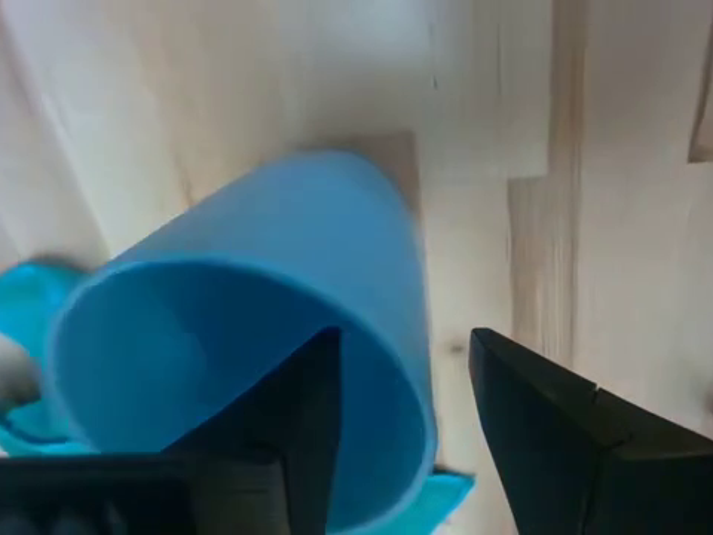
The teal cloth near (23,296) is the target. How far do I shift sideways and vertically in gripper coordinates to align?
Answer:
Left by 16.6 centimetres, then down by 3.1 centimetres.
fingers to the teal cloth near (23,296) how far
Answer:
Approximately 19.5 centimetres.
